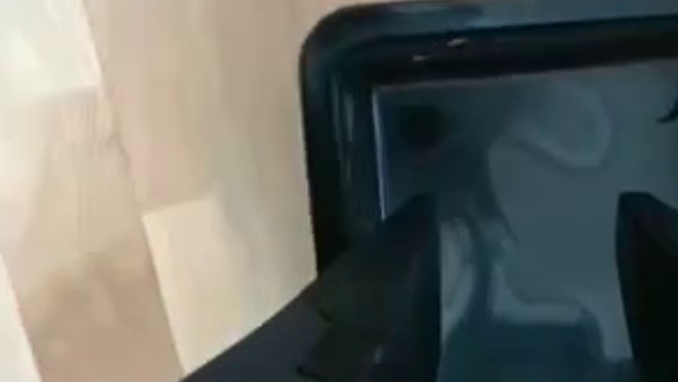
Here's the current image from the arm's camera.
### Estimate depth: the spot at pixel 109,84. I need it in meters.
0.283 meters.

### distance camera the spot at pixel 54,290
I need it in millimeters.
The spot at pixel 54,290 sits about 297 millimeters away.

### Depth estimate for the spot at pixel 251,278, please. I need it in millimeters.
Its depth is about 305 millimeters.

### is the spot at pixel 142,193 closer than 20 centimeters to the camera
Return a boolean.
False

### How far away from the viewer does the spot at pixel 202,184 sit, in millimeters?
Around 294 millimeters.

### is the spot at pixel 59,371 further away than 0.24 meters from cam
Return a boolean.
True

